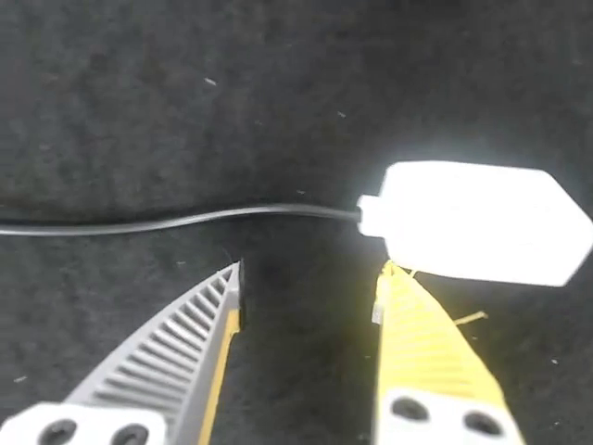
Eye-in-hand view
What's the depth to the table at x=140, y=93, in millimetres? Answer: Estimated at 123 millimetres.
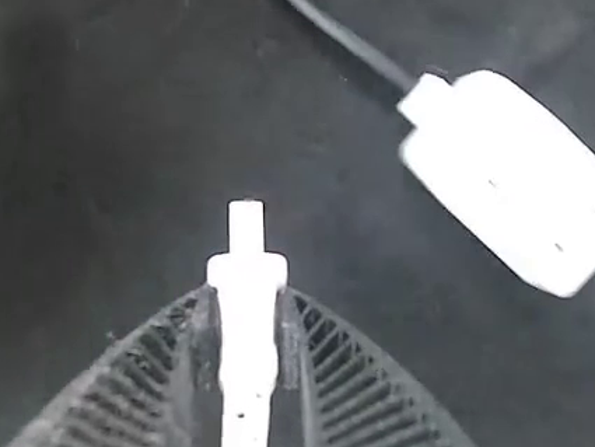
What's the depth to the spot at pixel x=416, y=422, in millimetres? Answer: Estimated at 93 millimetres.
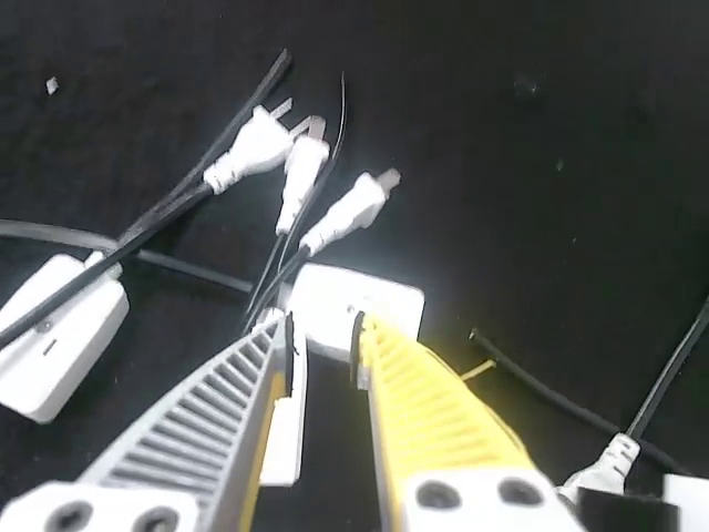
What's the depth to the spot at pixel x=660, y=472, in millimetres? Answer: Estimated at 201 millimetres.
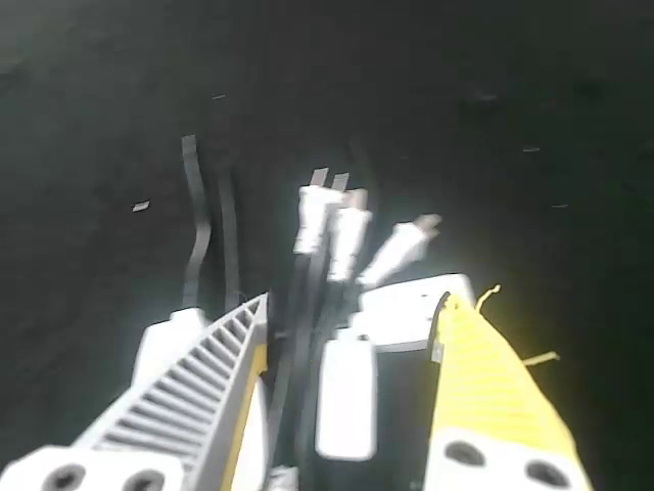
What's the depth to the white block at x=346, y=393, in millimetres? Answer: Estimated at 202 millimetres.
